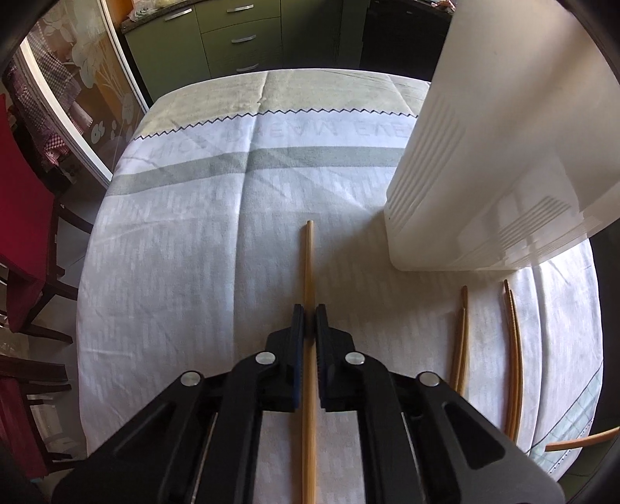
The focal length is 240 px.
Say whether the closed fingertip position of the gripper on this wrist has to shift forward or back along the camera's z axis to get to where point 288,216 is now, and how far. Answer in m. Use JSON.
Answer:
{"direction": "forward", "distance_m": 0.020}

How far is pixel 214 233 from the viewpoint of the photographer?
0.477 ft

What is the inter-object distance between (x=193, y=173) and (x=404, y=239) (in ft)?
0.513

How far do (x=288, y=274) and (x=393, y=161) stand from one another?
4.77 inches

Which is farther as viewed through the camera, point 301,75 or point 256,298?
point 301,75

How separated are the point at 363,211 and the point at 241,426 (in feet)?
0.453

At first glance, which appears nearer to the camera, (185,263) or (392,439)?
(392,439)

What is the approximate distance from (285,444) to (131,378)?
107 millimetres

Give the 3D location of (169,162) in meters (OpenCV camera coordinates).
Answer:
(-0.119, -0.079, 0.169)

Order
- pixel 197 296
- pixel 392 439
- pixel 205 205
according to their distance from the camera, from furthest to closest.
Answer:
pixel 205 205 > pixel 197 296 > pixel 392 439

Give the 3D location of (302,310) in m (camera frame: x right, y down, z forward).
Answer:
(-0.003, 0.029, 0.121)

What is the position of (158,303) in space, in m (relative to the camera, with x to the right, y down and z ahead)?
(-0.095, 0.031, 0.128)

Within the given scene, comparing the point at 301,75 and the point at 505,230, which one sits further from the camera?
the point at 301,75

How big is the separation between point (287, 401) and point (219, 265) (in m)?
0.095

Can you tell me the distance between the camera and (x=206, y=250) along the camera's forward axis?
0.141 metres

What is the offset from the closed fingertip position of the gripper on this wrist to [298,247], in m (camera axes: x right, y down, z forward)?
(-0.006, -0.039, 0.012)

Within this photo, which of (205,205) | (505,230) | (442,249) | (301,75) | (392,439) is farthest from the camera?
(301,75)

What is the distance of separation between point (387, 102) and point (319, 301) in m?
0.212

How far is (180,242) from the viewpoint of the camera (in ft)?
0.469

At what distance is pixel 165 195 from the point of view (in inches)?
6.17

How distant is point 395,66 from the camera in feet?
2.845

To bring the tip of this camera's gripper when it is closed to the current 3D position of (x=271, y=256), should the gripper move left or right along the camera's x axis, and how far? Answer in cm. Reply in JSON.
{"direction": "left", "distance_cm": 2.1}

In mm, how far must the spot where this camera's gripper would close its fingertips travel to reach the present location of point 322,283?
20

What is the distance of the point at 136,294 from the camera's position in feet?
0.424

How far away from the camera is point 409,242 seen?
108mm

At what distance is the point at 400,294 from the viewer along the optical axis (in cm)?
13.3

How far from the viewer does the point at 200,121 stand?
0.188 metres
